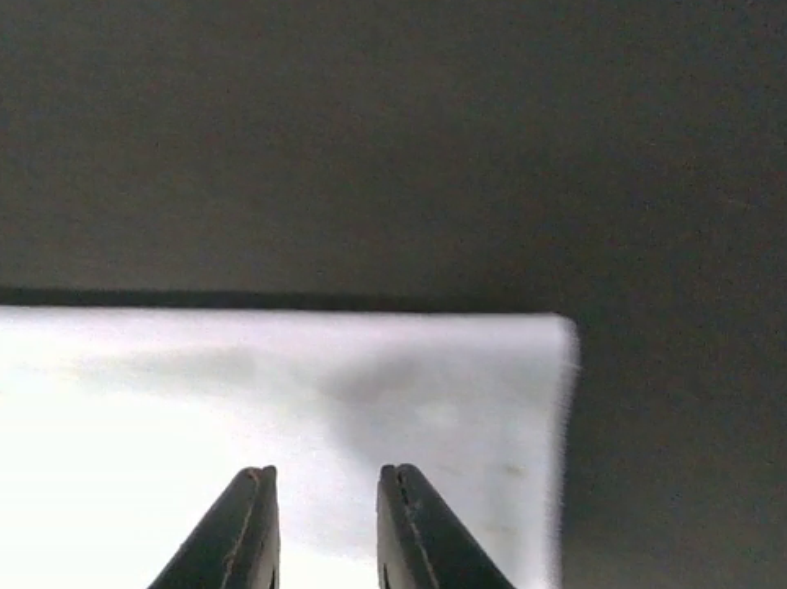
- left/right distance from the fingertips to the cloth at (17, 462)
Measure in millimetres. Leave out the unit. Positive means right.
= -60
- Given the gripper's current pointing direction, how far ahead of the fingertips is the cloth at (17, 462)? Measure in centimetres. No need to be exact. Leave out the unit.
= 2
